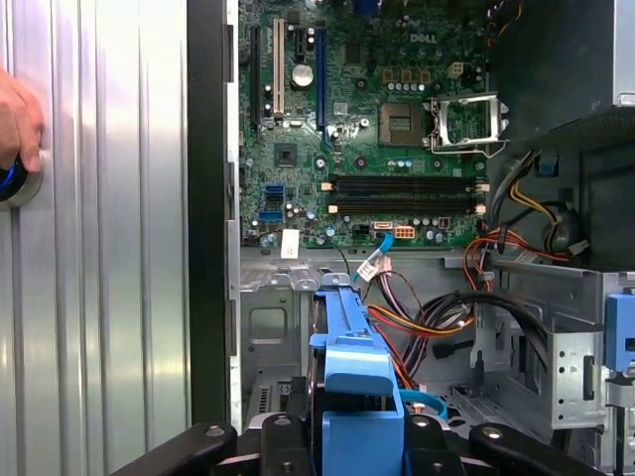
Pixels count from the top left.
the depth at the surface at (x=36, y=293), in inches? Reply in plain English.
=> About 14.5 inches from the camera.
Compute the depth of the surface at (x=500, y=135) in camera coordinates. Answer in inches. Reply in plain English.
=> Roughly 14.3 inches.
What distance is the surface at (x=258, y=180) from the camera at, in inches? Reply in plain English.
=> About 14.5 inches from the camera.
